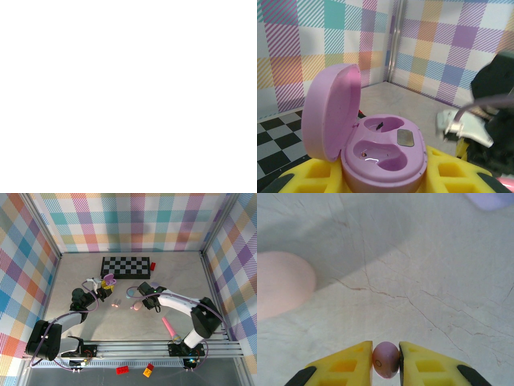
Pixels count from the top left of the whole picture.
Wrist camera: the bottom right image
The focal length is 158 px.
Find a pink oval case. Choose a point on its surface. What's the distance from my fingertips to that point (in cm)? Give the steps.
Where the fingertips would meet: pixel (386, 349), depth ≈ 9.3 cm
Pink oval case: pixel (281, 287), depth ≈ 11.0 cm
Forward = object depth − fingertip depth = 11.0 − 9.3 = 1.7 cm
Right of the fingertips ≈ -7.3 cm
Down from the fingertips ≈ -3.7 cm
Total distance = √(forward² + right² + down²) = √(1.7² + (-7.3)² + (-3.7)²) = 8.4 cm
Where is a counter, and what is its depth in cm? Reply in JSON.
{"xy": [425, 282], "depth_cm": 15.0}
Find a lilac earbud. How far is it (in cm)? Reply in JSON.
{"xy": [385, 358], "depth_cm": 8.1}
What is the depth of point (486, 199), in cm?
13.4
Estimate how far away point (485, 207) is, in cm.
14.7
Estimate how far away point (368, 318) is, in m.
0.143
